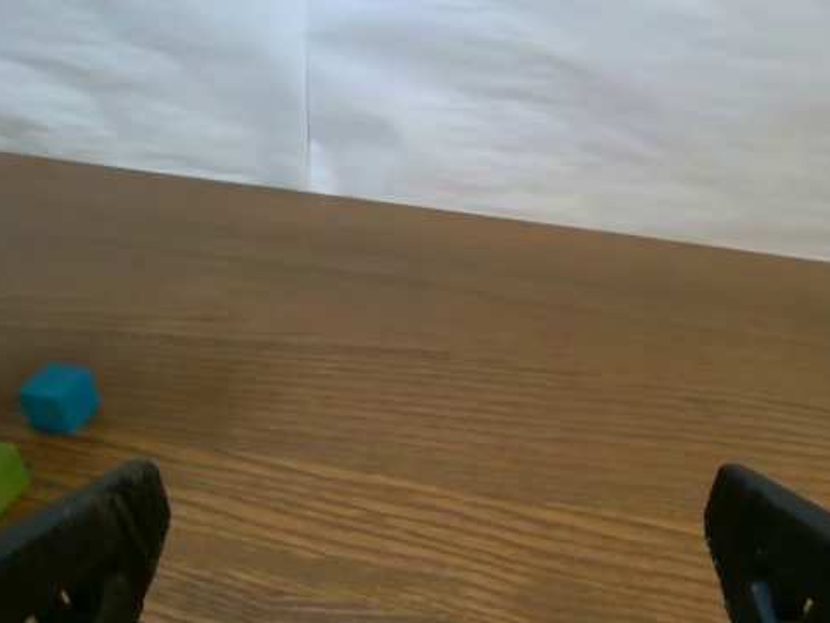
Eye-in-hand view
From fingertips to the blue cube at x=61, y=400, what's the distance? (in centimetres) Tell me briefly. Roughly 29.7cm.
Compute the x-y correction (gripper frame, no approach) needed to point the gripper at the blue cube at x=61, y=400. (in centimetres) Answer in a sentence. Shift 21.0cm to the left and 11.5cm down.
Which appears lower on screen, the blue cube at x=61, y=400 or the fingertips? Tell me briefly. The fingertips are lower in the camera image.
